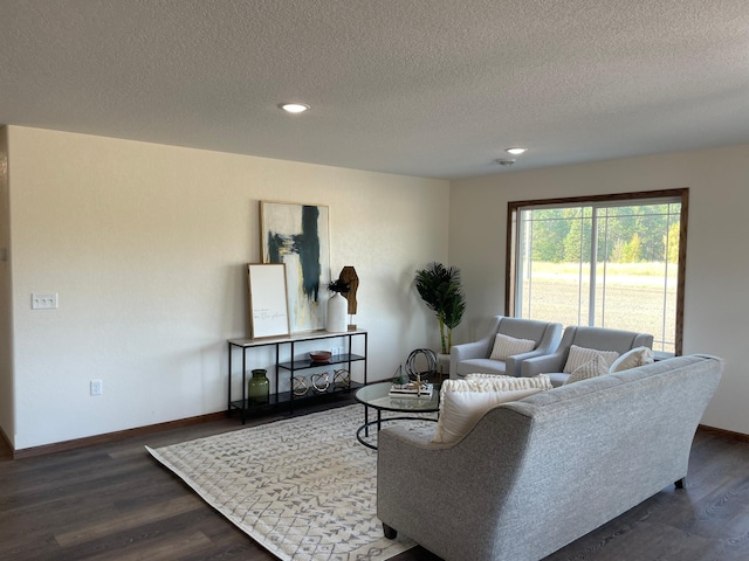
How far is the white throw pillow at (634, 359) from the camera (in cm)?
315.8
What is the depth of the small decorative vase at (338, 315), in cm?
529.7
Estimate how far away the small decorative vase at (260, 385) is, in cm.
484.0
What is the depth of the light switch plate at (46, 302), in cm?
395.5
